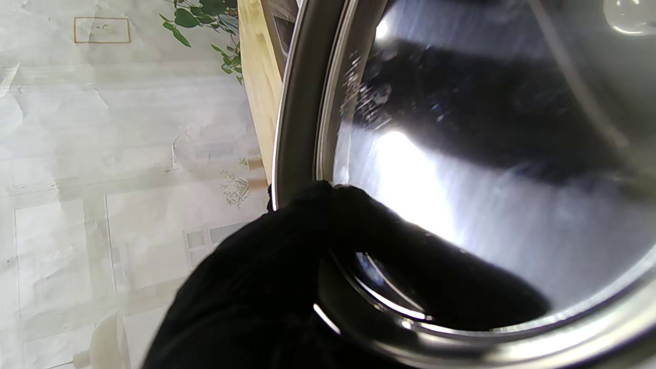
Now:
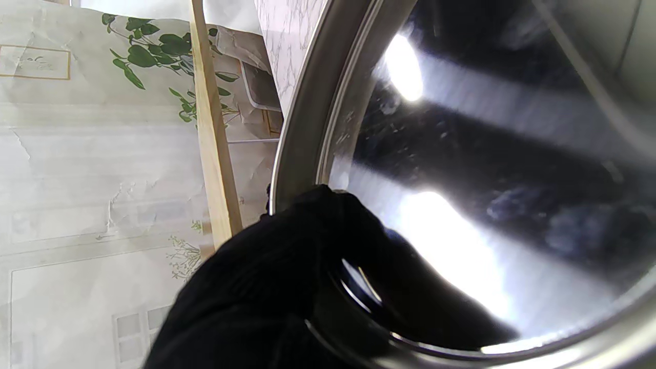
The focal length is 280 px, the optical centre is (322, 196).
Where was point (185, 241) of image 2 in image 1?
[235, 175]
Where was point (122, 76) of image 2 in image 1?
[172, 37]
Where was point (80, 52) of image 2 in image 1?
[136, 18]
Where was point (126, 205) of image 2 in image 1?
[186, 145]
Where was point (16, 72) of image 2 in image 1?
[89, 39]
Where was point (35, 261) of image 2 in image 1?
[122, 188]
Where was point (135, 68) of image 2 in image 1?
[181, 29]
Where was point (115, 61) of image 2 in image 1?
[164, 24]
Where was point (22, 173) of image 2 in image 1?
[104, 120]
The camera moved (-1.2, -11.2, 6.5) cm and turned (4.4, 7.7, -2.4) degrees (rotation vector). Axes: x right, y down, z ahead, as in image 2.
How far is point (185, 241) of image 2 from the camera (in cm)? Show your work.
Match in image 1: (235, 175)
Lens distortion: small
Without the rotation = (235, 175) rotated by (-4.4, -7.7, 2.4) degrees = (193, 191)
Disparity in y = 191 - 241 = -50 px
Pixels from centre = 191 - 196 = -5 px
Depth = (focal length × move down - pixels from centre × move ahead) / disparity = (280 × (-11.2) - (-5) × 6.5) / (-50) = (-3136 - (-32.5)) / (-50) = -3103.5 / (-50) = 62.1 cm
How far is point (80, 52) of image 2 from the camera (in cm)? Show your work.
Match in image 1: (136, 18)
Lens distortion: small
Without the rotation = (136, 18) rotated by (-4.4, -7.7, 2.4) degrees = (95, 22)
Disparity in y = 22 - 52 = -30 px
Pixels from centre = 22 - 196 = -174 px
Depth = (focal length × move down - pixels from centre × move ahead) / disparity = (280 × (-11.2) - (-174) × 6.5) / (-30) = (-3136 - (-1131)) / (-30) = -2005 / (-30) = 66.8 cm
